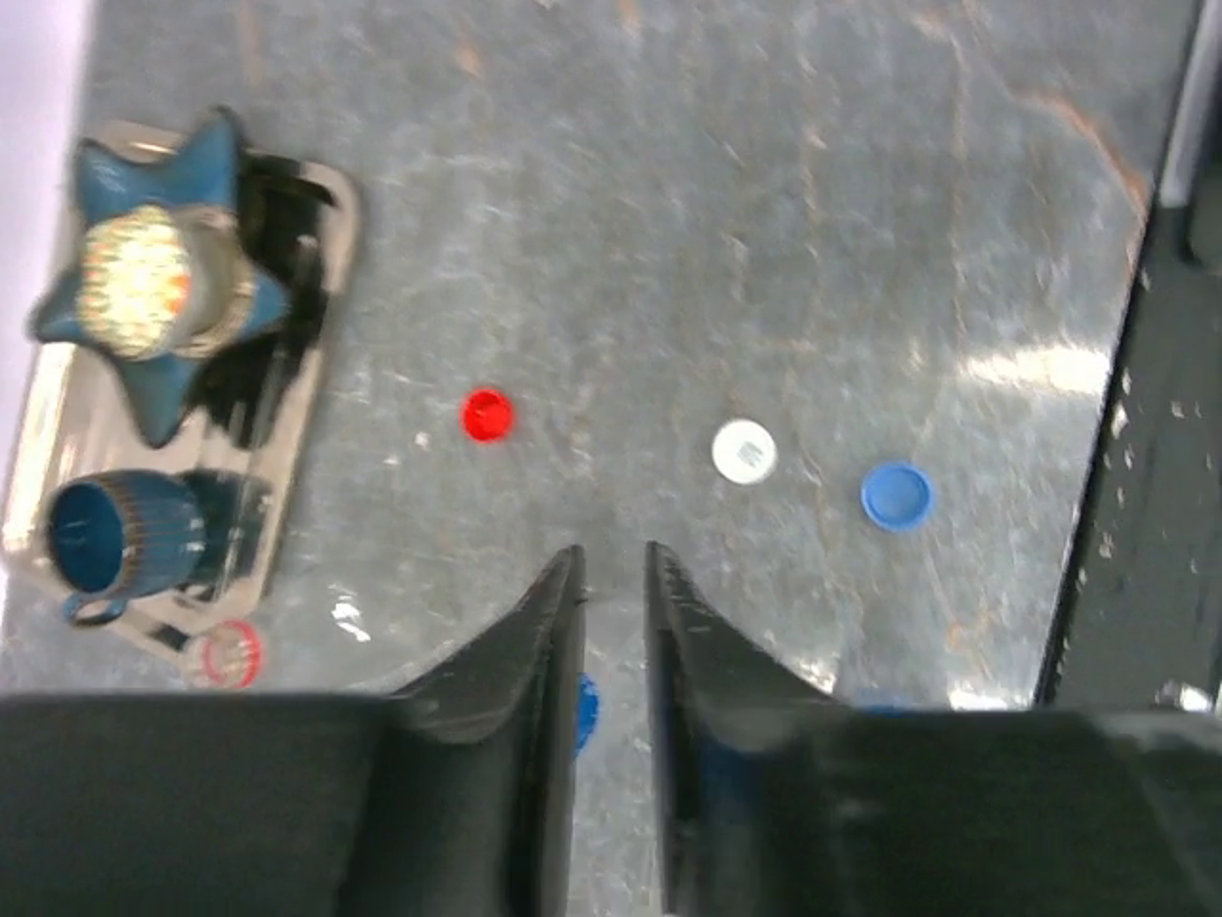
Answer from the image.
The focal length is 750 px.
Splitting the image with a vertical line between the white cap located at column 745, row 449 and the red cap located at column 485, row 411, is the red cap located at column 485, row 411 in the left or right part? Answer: Left.
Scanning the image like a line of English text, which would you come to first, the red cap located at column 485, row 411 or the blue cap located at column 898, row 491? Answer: The red cap.
